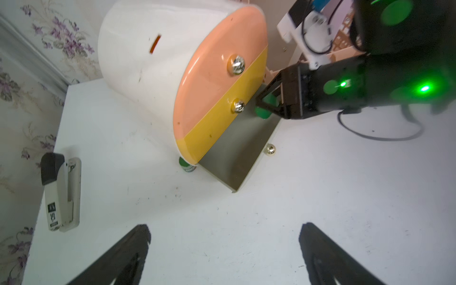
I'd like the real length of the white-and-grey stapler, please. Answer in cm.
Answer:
Roughly 14.5 cm.
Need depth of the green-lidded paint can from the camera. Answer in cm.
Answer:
I'd estimate 28.7 cm.
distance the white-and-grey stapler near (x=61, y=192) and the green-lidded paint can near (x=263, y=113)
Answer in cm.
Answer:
Just about 41.8 cm.
